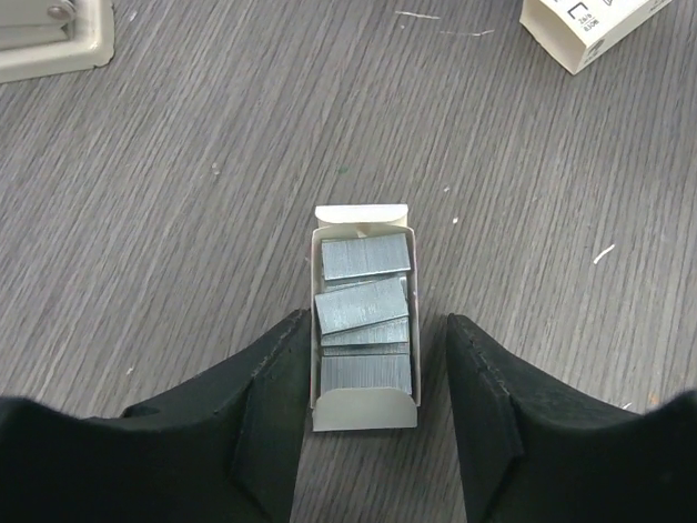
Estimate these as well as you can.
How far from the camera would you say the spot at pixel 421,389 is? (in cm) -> 15 centimetres, roughly.
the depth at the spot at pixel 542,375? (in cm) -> It's 9 centimetres away.
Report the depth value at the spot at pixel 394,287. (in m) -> Roughly 0.14 metres from the viewpoint.
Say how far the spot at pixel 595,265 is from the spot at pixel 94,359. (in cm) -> I get 17 centimetres.
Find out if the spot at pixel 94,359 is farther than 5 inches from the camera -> yes
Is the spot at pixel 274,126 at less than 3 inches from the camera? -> no
